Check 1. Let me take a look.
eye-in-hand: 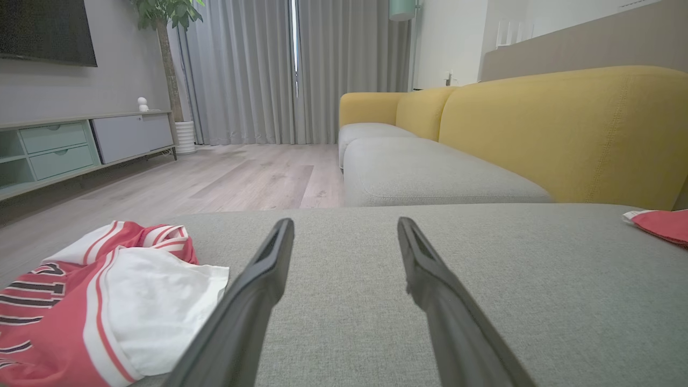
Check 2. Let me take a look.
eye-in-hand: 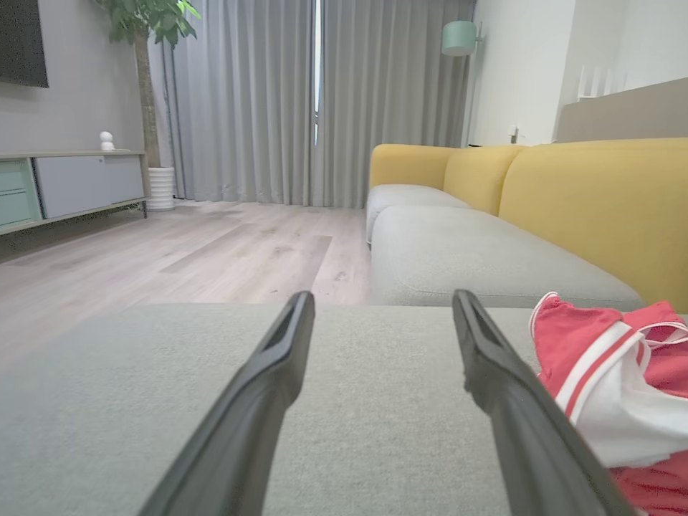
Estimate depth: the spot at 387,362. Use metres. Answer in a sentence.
It's 0.346 m away.
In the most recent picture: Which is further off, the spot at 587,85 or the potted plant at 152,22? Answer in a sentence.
The potted plant at 152,22, it's more distant.
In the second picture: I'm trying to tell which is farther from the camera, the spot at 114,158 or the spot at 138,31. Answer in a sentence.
The spot at 138,31 is the more distant one.
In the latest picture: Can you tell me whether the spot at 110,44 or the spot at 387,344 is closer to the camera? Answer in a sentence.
I'd say the spot at 387,344.
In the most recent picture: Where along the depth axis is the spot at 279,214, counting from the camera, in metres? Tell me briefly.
Somewhere near 3.237 m.
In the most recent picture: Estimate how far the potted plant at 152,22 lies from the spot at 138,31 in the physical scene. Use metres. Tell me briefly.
approx 0.162 m
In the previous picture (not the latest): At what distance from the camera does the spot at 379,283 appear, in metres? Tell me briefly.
0.284 m, roughly.
